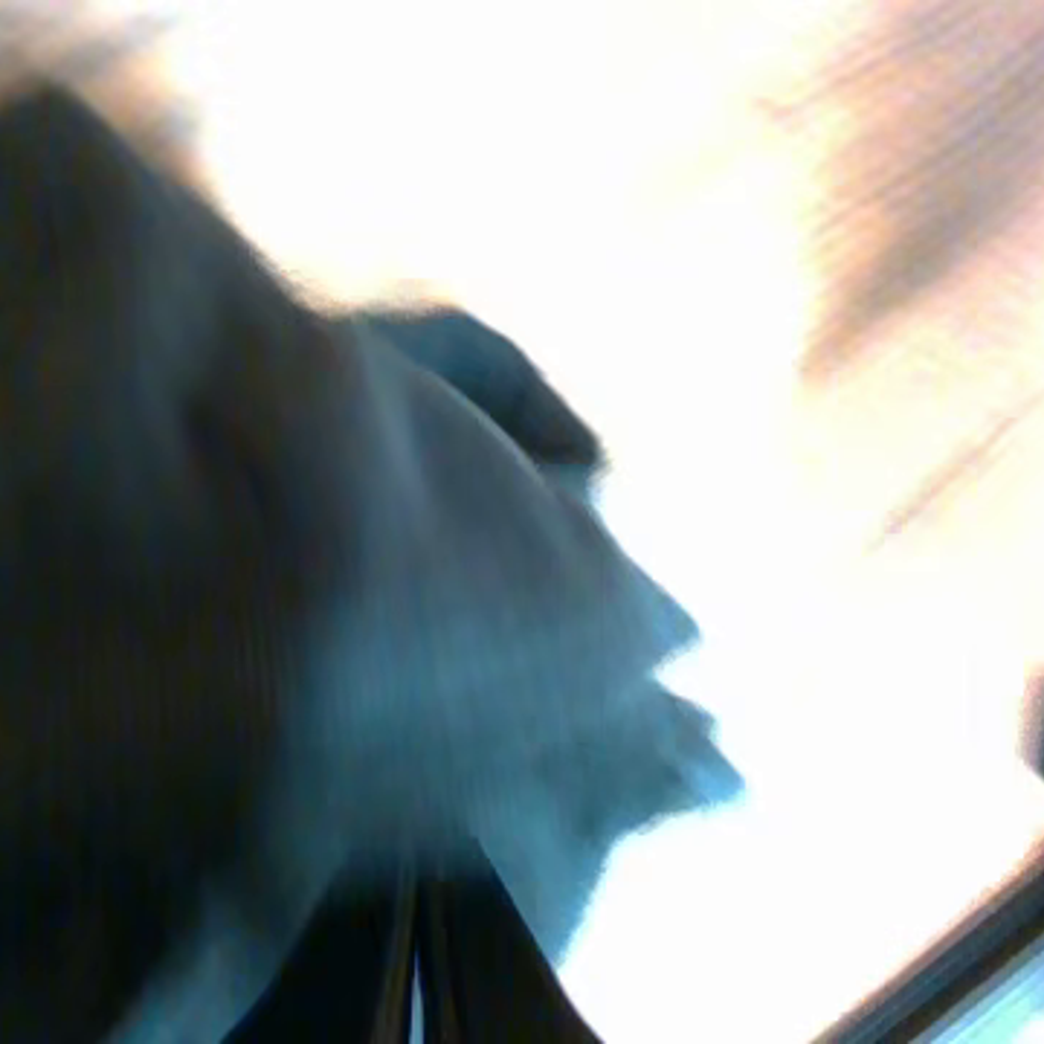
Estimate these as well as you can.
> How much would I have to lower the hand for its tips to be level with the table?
I'd estimate 5.2 centimetres.
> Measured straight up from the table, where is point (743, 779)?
Its height is 0.0 centimetres.
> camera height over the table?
It's 11.3 centimetres up.
